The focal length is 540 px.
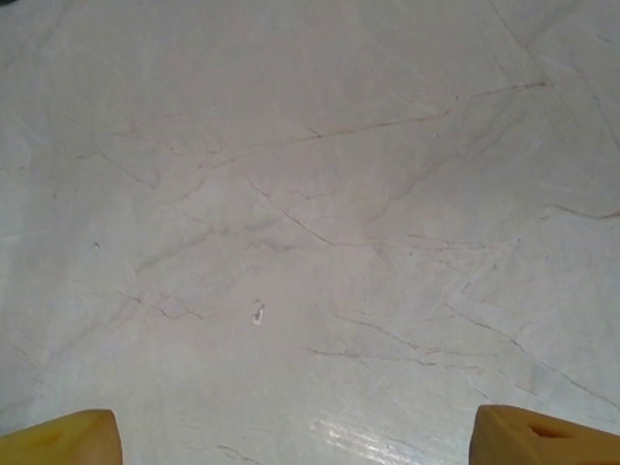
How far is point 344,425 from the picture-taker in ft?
0.778

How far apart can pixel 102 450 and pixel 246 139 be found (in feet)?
0.687

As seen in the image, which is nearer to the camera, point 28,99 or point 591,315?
point 591,315

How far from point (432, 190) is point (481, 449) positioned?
0.471ft

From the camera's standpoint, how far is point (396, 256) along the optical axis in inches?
9.00

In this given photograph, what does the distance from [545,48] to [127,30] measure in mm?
249

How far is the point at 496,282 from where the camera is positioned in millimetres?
206

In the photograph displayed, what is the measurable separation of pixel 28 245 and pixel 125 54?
0.160m

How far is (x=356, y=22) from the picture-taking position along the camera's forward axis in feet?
0.804

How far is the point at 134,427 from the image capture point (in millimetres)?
312

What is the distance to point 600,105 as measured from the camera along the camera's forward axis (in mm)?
191

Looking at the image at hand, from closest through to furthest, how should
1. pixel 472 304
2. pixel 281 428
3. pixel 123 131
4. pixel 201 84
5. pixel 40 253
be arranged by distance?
pixel 472 304, pixel 281 428, pixel 201 84, pixel 123 131, pixel 40 253

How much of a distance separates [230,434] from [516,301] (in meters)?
0.156

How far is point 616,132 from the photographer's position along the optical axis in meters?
0.187

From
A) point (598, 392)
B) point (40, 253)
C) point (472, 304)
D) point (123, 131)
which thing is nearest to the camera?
point (598, 392)

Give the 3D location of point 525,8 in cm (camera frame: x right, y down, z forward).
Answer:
(8.1, -8.4, 20.6)

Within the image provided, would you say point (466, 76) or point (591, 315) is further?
point (466, 76)

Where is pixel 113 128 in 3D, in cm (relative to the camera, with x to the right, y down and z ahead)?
(-12.5, -6.6, 33.6)

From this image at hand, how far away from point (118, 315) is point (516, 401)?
9.02 inches

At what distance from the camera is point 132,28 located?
332 mm

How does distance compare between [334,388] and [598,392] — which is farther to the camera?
[334,388]

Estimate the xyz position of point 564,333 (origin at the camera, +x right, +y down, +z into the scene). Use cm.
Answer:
(8.9, 3.5, 19.3)

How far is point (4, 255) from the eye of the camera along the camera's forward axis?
1.320ft
